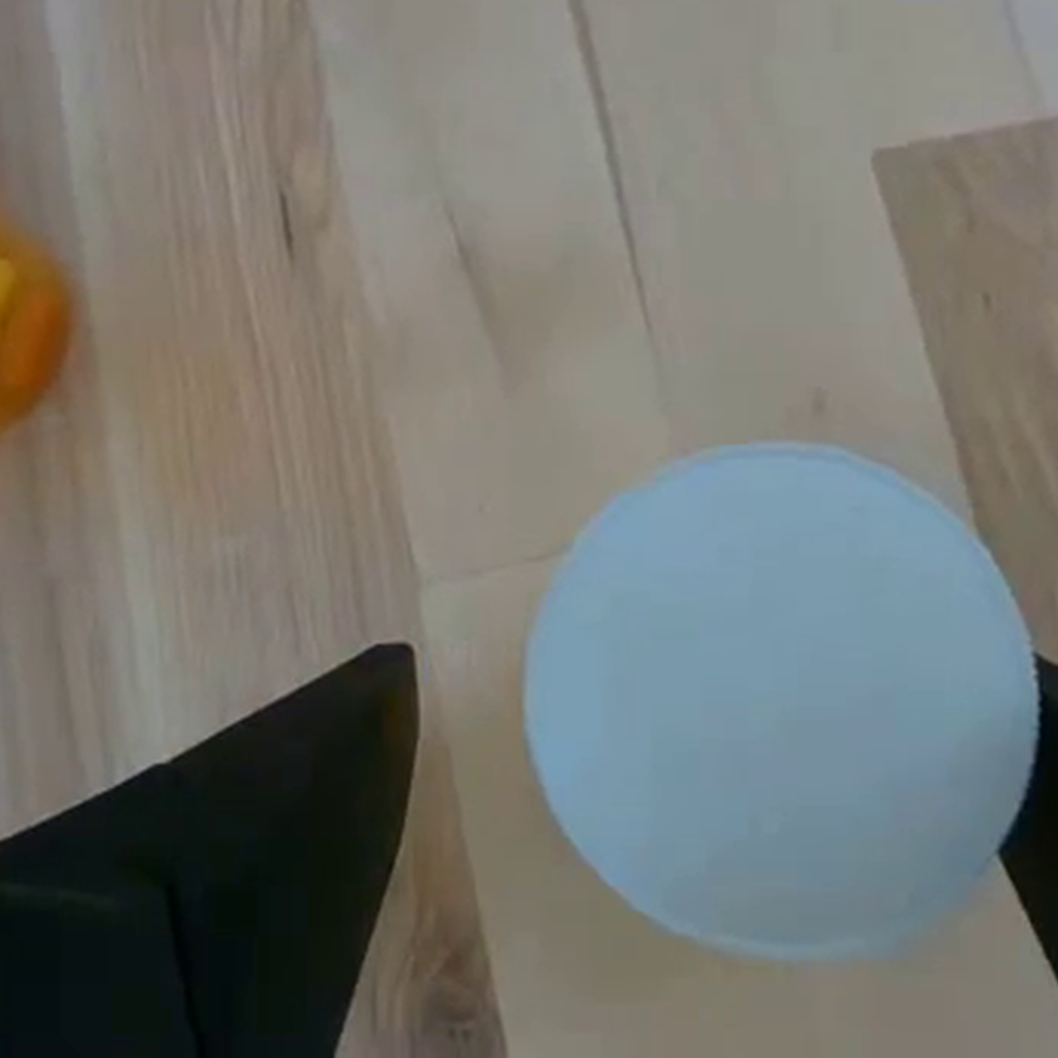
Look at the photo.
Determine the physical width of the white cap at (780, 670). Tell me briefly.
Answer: The white cap at (780, 670) is roughly 4.4 cm across.
